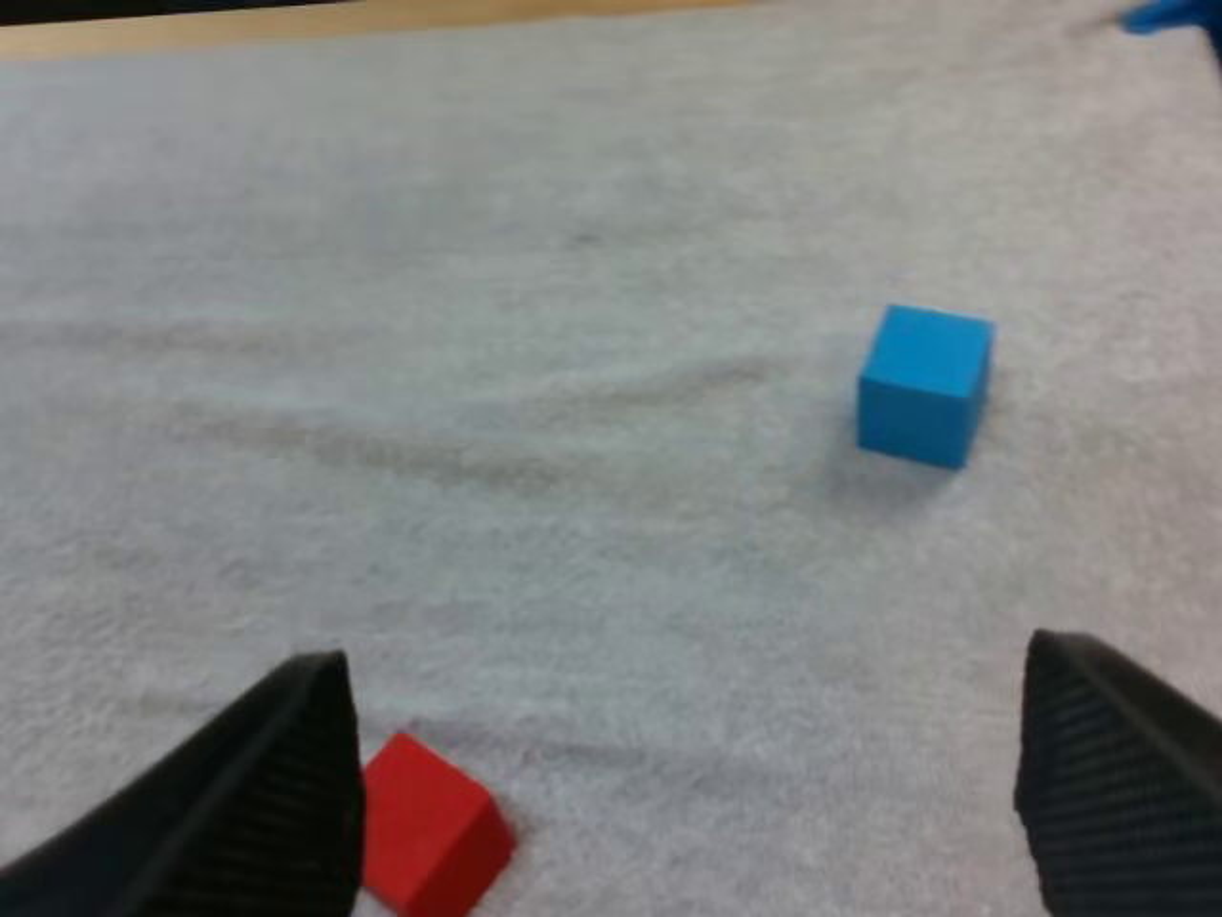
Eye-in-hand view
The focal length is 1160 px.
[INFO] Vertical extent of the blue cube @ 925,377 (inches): 1.6
